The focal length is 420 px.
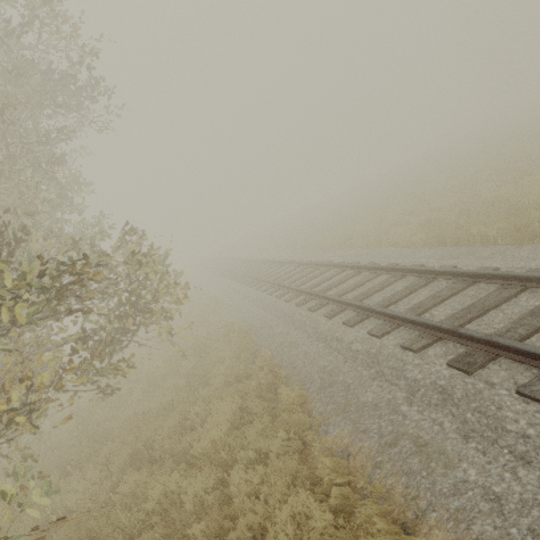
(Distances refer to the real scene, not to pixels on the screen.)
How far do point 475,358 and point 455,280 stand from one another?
297 centimetres

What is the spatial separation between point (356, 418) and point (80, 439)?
732 centimetres

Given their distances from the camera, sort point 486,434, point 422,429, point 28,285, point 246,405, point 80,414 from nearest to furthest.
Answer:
point 28,285, point 486,434, point 422,429, point 246,405, point 80,414

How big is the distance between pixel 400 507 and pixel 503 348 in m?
2.23

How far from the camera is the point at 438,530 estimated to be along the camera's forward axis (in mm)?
3834

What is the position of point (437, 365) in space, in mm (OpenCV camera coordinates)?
(2136, 1241, 5829)

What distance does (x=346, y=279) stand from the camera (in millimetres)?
11855

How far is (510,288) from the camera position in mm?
6843

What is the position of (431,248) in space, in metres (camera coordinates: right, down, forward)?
(4.20, -0.57, 11.74)

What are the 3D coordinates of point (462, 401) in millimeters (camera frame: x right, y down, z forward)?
(2096, 1453, 5003)

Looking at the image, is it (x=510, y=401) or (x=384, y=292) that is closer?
(x=510, y=401)

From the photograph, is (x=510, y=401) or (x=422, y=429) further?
(x=422, y=429)

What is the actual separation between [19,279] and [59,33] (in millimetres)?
7758

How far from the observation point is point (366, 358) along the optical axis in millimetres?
7096

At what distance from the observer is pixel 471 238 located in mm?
10972

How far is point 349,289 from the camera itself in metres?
10.7

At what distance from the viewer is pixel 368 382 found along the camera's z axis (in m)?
6.51

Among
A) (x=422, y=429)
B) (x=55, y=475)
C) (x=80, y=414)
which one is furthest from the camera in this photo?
(x=80, y=414)

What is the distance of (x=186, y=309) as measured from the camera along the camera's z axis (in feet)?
72.3

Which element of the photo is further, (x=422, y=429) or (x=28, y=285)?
(x=422, y=429)

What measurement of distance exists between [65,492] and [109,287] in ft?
13.9

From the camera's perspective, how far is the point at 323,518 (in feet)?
14.7
